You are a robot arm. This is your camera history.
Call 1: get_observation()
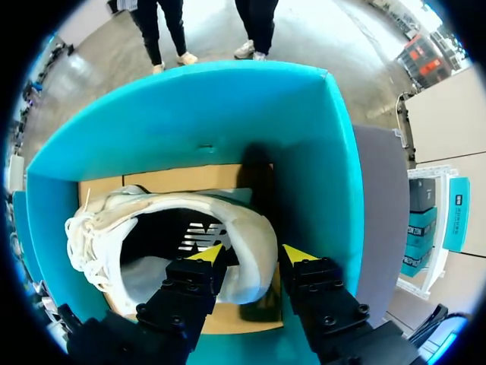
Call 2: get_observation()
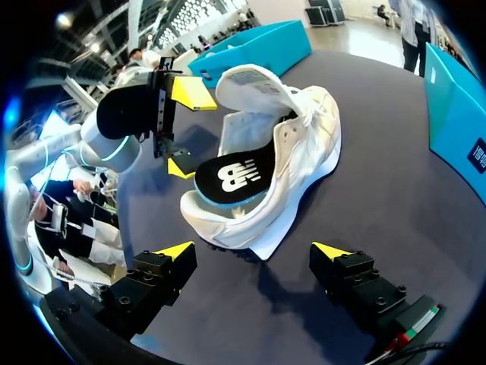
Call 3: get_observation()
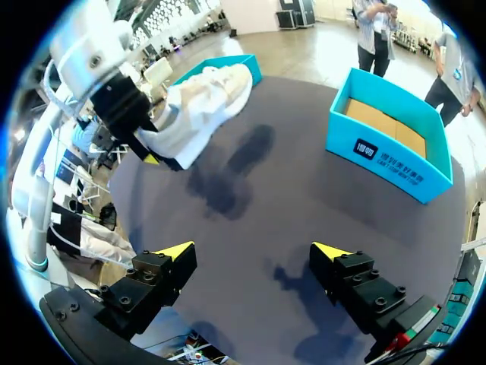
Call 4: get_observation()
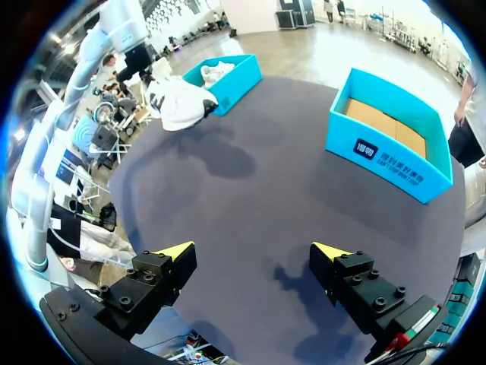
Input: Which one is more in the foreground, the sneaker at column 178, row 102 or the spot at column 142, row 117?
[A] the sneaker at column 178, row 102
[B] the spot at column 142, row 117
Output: [A]
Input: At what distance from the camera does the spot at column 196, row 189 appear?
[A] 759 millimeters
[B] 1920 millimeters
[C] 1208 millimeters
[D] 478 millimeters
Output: [D]
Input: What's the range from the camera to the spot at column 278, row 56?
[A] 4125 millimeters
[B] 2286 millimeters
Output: [B]
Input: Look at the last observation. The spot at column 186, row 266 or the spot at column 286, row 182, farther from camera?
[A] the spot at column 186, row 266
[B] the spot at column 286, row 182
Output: [B]
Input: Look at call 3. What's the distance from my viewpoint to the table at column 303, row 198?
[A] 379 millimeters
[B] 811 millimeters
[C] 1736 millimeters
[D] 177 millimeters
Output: [A]
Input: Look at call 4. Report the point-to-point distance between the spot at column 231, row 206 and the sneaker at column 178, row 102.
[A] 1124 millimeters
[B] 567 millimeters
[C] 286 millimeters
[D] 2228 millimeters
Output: [C]
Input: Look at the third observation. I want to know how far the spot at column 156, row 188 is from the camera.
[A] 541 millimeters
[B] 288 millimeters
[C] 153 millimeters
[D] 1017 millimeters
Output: [A]
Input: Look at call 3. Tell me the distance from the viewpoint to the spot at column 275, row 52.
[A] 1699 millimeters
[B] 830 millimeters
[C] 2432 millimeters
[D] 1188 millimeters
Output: [C]
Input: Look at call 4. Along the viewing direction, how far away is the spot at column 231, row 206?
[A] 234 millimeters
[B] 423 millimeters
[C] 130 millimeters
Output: [B]
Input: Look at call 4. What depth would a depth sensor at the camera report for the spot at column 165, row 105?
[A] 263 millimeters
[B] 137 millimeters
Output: [A]
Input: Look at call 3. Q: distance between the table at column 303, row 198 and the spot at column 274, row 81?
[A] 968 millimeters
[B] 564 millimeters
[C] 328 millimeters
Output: [B]
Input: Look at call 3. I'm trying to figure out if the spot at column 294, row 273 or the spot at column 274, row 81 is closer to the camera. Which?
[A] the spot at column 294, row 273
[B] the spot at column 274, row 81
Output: [A]
